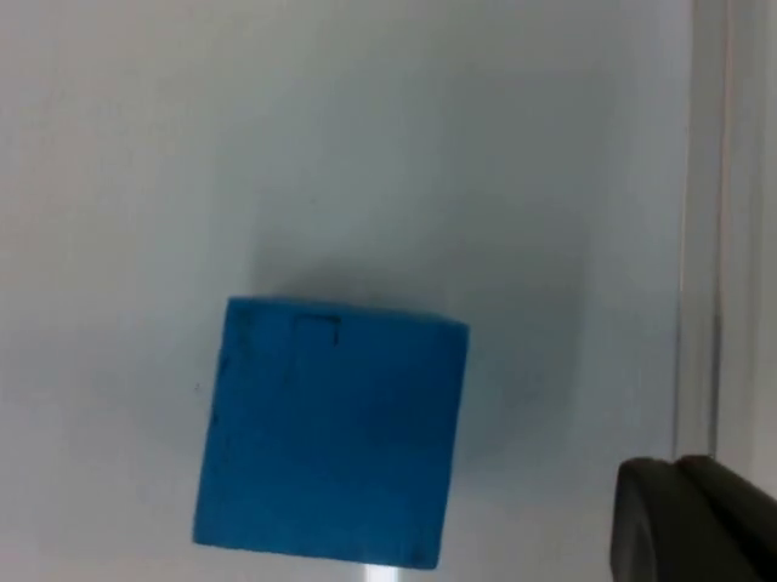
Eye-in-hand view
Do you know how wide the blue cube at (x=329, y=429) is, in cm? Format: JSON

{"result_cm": 4.6}

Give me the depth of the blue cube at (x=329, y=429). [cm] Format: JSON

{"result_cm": 14.1}

